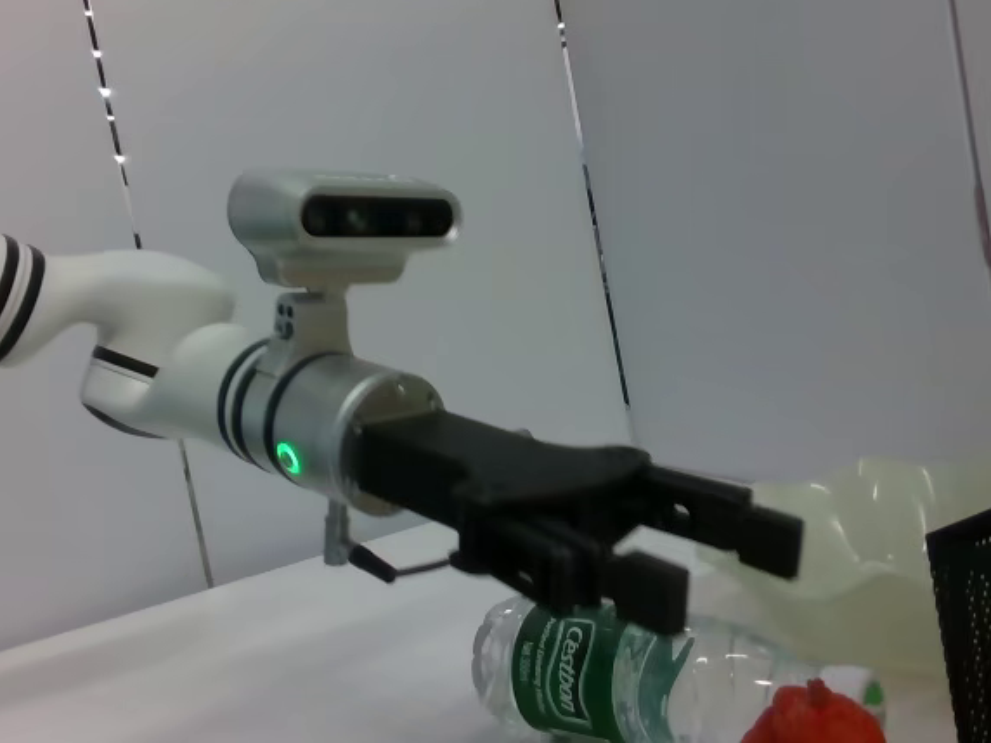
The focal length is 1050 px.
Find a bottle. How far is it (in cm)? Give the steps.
Pixel: (588, 674)
Edge pixels: (473, 667), (875, 680)
Apparent size = √((875 − 473)² + (680 − 667)²) = 402 px
True size ≈ 17.7 cm
Depth = focal length × true size / apparent size = 1050 × 17.7 / 402 = 46.2 cm
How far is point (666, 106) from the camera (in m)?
0.850
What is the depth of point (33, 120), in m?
0.821
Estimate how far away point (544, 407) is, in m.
0.967
